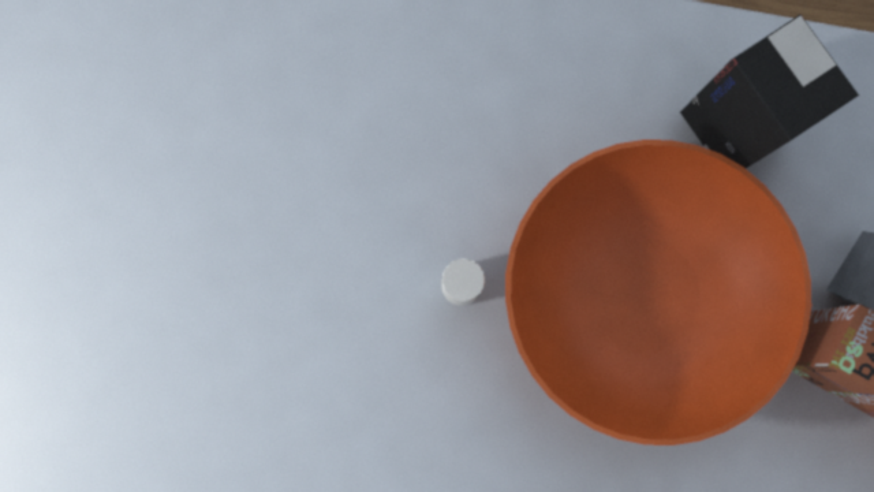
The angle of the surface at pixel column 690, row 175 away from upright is 34 deg.
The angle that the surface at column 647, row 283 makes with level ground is 0 deg.
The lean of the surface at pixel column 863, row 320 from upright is 90 deg.
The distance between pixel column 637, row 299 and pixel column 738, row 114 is 12 cm.
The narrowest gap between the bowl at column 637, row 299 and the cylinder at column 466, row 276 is 1 cm.
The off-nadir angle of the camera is 7 deg.
